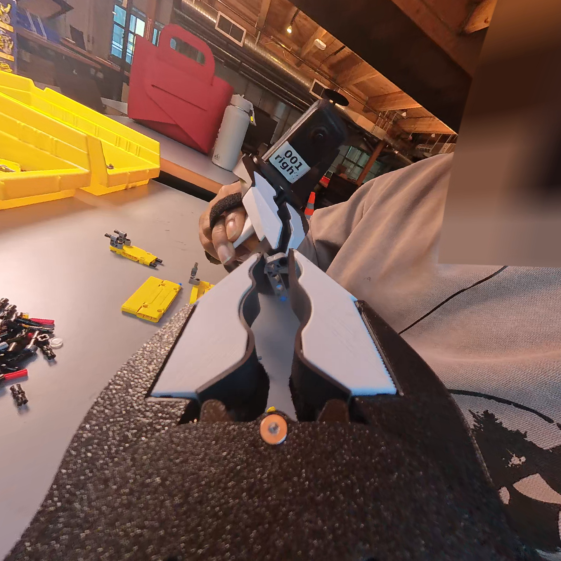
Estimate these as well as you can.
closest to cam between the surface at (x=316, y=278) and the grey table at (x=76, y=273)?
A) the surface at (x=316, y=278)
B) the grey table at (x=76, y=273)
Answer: A
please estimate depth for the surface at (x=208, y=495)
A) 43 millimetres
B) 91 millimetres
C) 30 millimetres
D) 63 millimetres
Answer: A
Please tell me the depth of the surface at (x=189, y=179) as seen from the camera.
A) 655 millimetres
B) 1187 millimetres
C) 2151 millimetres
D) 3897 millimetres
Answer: A
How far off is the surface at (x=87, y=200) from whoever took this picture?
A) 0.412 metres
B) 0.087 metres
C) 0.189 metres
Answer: A
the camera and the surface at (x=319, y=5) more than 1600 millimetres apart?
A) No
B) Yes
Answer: B
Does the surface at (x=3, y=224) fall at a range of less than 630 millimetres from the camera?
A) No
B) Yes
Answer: B
